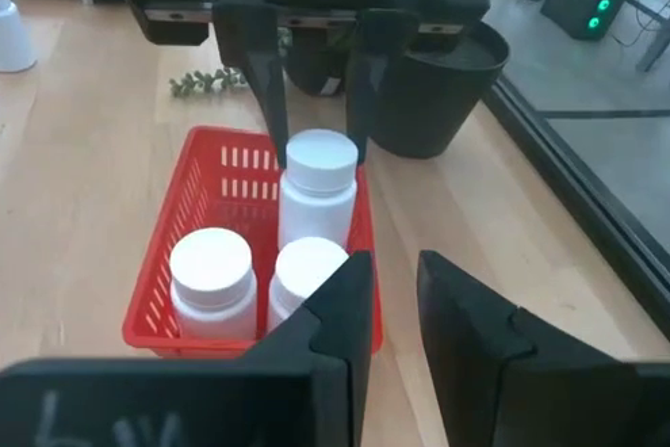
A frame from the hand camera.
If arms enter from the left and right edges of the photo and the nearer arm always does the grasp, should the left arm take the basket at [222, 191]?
yes
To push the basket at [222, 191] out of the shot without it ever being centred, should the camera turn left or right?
right
